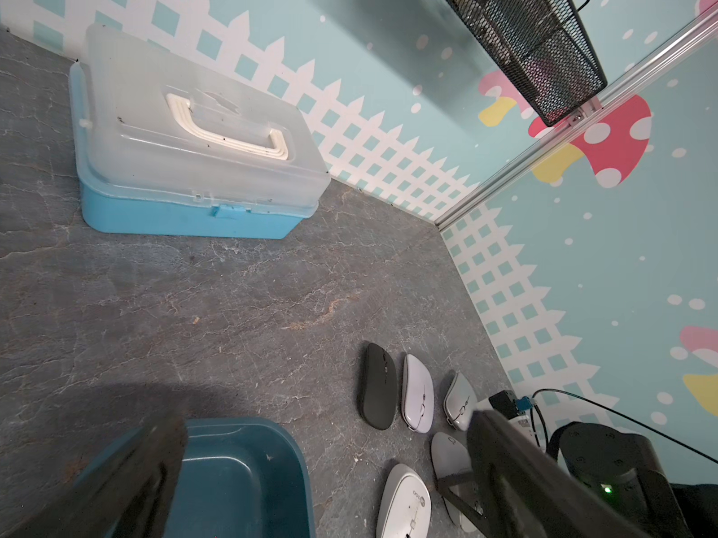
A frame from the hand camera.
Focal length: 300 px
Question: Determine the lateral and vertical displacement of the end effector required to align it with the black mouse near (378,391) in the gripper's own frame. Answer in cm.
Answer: Move 7.7 centimetres right and 24.0 centimetres down.

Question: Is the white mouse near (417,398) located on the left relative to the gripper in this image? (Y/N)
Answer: N

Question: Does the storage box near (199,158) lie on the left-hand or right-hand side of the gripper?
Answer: It's left for the storage box near (199,158).

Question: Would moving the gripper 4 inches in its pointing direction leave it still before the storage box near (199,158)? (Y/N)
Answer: Y

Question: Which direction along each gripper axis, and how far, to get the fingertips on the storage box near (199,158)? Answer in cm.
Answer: You'd move 11.3 centimetres left, 4.2 centimetres up and 22.7 centimetres forward.

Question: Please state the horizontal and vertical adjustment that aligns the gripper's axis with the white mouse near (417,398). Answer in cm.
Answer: To center the white mouse near (417,398) on the tool axis, the gripper moves 14.1 centimetres right and 28.1 centimetres down.

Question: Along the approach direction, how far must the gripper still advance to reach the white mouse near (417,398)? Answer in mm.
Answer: 247 millimetres more.

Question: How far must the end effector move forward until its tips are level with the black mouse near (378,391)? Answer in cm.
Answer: 22.4 centimetres forward.

